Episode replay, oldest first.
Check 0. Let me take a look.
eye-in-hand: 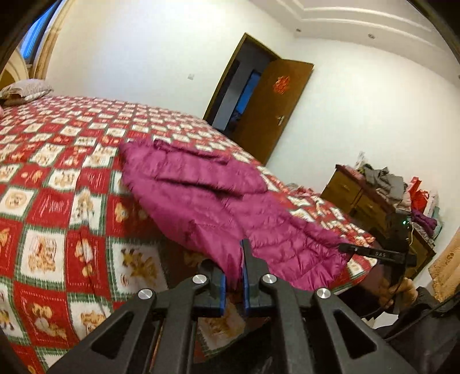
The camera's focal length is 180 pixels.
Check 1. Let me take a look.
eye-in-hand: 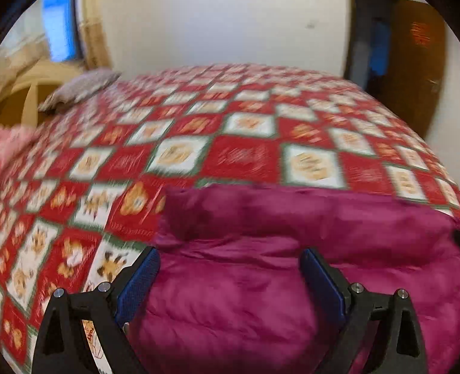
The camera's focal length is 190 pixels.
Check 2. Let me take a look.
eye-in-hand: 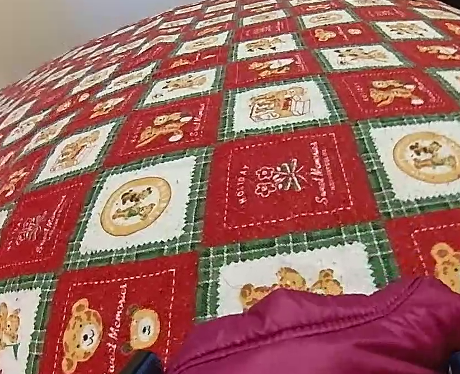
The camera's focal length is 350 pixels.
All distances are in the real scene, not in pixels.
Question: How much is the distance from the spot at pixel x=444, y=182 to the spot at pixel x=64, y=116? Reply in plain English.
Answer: Straight-line distance, the spot at pixel x=444, y=182 to the spot at pixel x=64, y=116: 42 cm.

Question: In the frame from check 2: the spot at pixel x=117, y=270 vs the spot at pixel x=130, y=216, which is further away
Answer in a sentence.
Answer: Comparing how far the spot at pixel x=117, y=270 and the spot at pixel x=130, y=216 are from the camera, the farther is the spot at pixel x=130, y=216.

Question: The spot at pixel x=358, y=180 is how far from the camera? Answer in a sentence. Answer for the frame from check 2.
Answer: The depth at the spot at pixel x=358, y=180 is 18 cm.

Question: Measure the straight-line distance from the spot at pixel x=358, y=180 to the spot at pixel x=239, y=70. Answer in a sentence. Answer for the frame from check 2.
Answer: Going straight from the spot at pixel x=358, y=180 to the spot at pixel x=239, y=70 covers 21 cm.

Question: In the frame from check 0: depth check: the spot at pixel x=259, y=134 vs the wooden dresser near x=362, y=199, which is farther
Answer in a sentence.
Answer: From the camera's viewpoint, the farther of the spot at pixel x=259, y=134 and the wooden dresser near x=362, y=199 is the spot at pixel x=259, y=134.

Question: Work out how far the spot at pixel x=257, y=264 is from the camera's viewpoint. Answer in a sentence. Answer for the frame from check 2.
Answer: The distance from the camera to the spot at pixel x=257, y=264 is 15 cm.

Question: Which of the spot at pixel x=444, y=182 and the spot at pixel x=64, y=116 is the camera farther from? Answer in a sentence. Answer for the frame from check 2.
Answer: For the spot at pixel x=444, y=182 versus the spot at pixel x=64, y=116, the deeper object is the spot at pixel x=64, y=116.

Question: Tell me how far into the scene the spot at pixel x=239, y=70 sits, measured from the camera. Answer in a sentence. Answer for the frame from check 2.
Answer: From the lens, the spot at pixel x=239, y=70 is about 34 cm away.

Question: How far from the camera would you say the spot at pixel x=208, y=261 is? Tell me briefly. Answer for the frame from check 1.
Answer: The spot at pixel x=208, y=261 sits 12 cm from the camera.

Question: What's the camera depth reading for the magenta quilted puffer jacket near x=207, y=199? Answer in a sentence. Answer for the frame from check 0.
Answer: Seen from the camera, the magenta quilted puffer jacket near x=207, y=199 lies at a depth of 34 cm.

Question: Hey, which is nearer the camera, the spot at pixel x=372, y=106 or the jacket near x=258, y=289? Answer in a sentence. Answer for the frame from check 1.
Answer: From the camera's viewpoint, the closer of the spot at pixel x=372, y=106 and the jacket near x=258, y=289 is the jacket near x=258, y=289.

